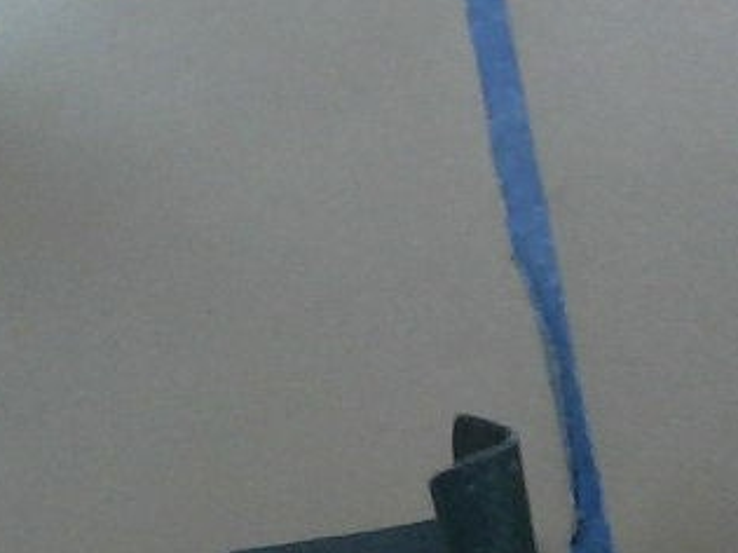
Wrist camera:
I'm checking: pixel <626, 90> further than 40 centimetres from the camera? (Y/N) N
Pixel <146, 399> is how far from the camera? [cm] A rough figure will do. 28 centimetres
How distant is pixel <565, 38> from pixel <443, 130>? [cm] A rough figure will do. 3 centimetres
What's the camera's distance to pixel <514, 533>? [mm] 171 millimetres
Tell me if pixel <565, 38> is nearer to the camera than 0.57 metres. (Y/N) Y
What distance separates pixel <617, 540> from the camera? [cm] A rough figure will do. 21 centimetres
